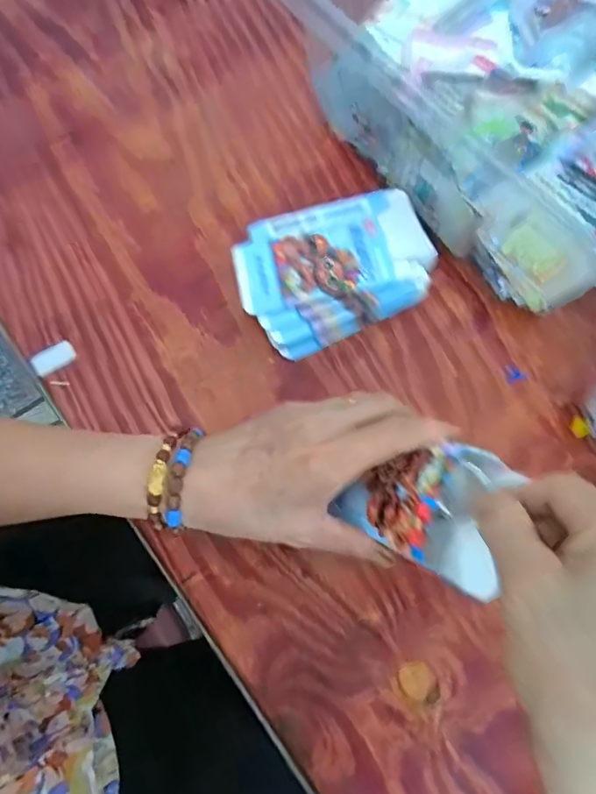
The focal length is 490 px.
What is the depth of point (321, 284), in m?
0.386
